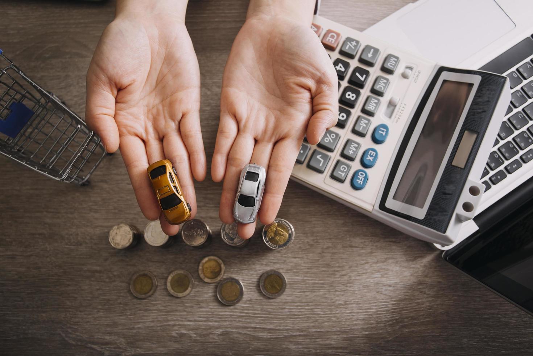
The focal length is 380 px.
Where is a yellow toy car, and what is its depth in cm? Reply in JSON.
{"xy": [169, 192], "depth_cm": 26.5}
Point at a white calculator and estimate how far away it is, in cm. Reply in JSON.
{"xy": [403, 135], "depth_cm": 30.2}
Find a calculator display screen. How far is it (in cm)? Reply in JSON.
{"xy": [432, 143], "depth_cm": 29.1}
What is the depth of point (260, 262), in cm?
31.8
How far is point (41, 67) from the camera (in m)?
0.358
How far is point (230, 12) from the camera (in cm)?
36.5
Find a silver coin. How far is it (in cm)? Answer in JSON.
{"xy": [278, 234], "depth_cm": 31.5}
